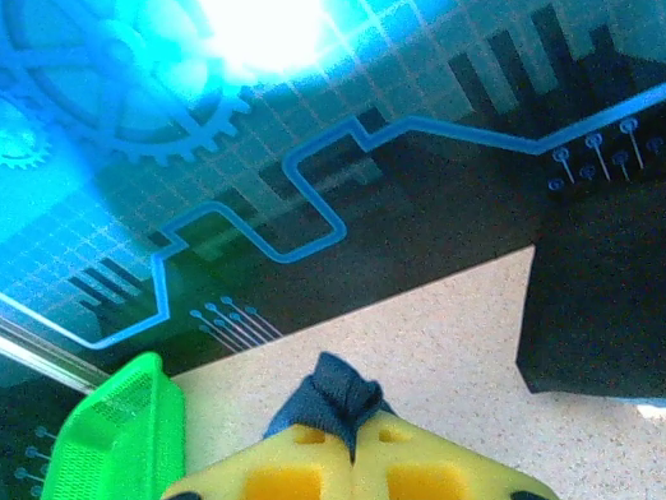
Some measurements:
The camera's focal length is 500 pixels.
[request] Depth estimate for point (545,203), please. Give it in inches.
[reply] 24.3 in
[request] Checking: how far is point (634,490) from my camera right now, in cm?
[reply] 43.4 cm
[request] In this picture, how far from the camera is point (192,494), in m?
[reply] 0.063 m
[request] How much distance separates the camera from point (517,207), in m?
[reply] 0.626 m
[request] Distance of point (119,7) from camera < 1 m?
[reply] yes
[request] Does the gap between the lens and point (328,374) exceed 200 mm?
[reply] no
